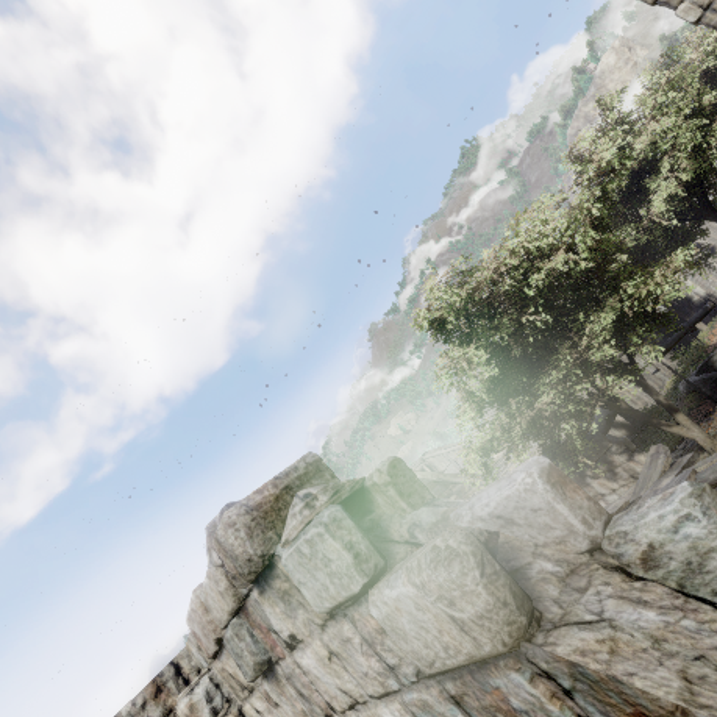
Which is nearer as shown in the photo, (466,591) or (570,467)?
(466,591)

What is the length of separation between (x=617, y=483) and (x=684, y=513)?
38.8 ft

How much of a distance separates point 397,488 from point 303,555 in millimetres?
587

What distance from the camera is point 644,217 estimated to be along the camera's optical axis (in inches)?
791

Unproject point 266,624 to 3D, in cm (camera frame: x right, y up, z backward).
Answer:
(-62, -175, -325)

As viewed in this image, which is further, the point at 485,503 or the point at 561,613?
the point at 485,503

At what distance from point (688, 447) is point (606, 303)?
5685 mm

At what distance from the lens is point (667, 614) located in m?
1.78

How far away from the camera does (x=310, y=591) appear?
251 centimetres

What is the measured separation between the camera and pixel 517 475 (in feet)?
6.99

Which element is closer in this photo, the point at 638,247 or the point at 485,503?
the point at 485,503

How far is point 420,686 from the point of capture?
2309 millimetres

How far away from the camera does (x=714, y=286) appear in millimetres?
34292

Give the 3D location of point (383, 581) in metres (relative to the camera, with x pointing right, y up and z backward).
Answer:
(0.10, -0.96, -2.16)

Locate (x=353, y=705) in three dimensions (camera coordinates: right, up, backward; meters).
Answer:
(-0.04, -1.97, -2.85)

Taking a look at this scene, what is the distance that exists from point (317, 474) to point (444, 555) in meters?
1.50

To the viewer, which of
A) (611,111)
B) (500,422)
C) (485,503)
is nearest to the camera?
(485,503)

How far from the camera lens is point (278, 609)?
3.03 meters

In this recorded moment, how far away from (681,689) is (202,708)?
13.2ft

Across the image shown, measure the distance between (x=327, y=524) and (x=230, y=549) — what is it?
92 centimetres

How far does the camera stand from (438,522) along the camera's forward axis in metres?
2.45

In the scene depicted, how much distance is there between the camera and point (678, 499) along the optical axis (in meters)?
1.80

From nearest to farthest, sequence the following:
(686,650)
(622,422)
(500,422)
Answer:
(686,650) < (500,422) < (622,422)
